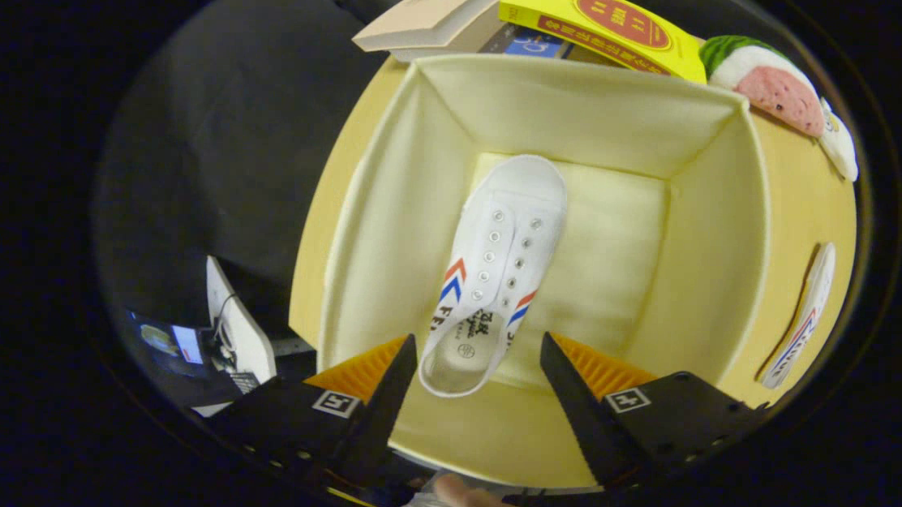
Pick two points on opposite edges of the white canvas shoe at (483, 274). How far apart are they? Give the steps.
Actual size ~ 7.9 cm
Opposite edges: (449, 263), (536, 292)
Size in pixels = sqrt((536 - 449)**2 + (292 - 263)**2) = 92 px
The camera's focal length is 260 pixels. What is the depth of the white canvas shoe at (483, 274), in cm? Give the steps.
Distance = focal length * actual size / size in pixels = 260 * 7.9 / 92 = 22.3 cm
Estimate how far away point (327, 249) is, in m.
0.31
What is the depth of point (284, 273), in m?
0.65
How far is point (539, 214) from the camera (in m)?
0.21
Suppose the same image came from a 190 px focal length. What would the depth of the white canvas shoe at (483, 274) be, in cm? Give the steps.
Distance = focal length * actual size / size in pixels = 190 * 7.9 / 92 = 16.3 cm
